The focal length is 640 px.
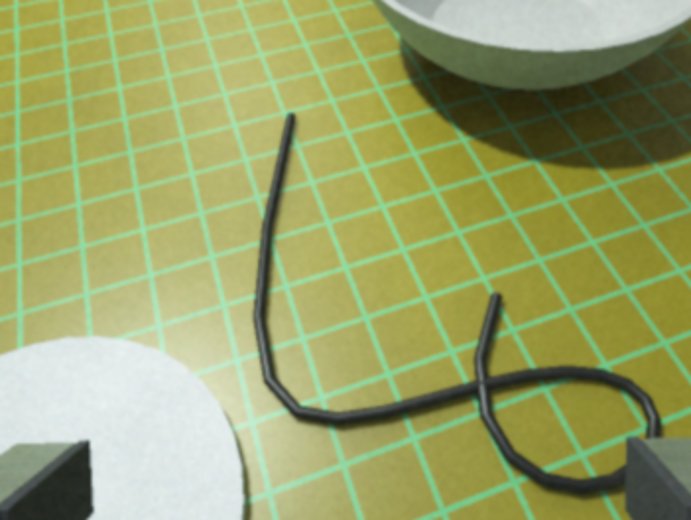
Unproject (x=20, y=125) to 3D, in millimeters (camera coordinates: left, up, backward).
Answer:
(121, 51, -246)

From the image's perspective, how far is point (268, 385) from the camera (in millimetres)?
174

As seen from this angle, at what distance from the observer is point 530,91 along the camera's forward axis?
0.782ft

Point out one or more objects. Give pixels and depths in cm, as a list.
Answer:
- coaster (138, 455): 16.5 cm

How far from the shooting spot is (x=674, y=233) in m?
0.195

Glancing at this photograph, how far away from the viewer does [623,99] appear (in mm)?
232

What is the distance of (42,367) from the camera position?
18.1 centimetres

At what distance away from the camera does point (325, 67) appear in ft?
0.835

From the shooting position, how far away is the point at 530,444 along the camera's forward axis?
161 millimetres

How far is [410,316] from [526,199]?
0.059 m

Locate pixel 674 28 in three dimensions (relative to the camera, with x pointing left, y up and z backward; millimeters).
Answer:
(-105, 74, -192)

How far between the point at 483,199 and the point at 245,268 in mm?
81

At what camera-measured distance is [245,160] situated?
0.746 feet
